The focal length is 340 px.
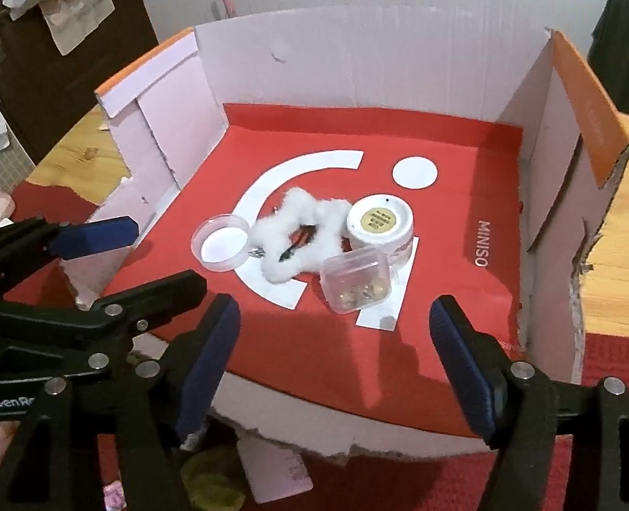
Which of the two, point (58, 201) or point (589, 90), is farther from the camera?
point (58, 201)

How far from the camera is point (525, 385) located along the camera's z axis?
0.207 feet

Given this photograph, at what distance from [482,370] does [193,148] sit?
0.277 meters

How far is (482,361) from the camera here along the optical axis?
0.241 feet

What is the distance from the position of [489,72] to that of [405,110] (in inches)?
2.79

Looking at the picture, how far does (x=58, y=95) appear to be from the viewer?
0.926 metres

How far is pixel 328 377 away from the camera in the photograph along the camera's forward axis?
160 mm

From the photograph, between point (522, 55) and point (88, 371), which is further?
point (522, 55)

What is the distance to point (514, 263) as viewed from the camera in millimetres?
174

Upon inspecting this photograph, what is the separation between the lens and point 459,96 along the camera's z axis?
0.203 meters

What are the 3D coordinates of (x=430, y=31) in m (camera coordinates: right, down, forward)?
(0.074, -0.141, 0.175)

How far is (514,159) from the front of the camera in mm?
215

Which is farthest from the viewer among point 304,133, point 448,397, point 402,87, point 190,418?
point 304,133

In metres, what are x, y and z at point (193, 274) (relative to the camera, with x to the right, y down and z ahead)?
(-0.053, 0.009, 0.145)

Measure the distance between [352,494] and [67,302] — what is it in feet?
0.796

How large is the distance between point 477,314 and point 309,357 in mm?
89

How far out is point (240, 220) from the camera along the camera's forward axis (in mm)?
226

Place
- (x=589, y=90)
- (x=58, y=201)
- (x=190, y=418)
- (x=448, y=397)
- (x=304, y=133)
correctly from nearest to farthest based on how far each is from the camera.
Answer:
(x=190, y=418)
(x=589, y=90)
(x=448, y=397)
(x=304, y=133)
(x=58, y=201)

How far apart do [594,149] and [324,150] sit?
0.663 ft

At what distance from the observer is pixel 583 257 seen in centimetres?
10.9

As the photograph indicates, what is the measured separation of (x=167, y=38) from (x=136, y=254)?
1.545 m

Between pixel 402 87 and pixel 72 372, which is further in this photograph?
pixel 402 87

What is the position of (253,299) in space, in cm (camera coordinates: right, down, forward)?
(-3.5, 2.6, 19.5)
